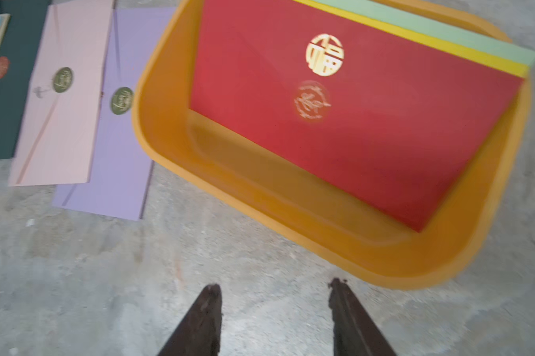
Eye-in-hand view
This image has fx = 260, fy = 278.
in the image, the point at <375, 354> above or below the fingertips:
below
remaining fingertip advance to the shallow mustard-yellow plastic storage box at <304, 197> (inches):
4.7
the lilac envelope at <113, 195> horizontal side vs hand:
left
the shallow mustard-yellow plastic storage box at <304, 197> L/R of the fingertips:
right
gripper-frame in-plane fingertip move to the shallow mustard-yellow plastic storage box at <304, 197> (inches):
right 1.0 / down 2.0
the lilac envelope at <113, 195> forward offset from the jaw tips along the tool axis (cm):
15.2
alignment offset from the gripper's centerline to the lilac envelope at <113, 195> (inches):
left 6.4 / down 2.9
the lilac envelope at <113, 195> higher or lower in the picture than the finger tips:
higher
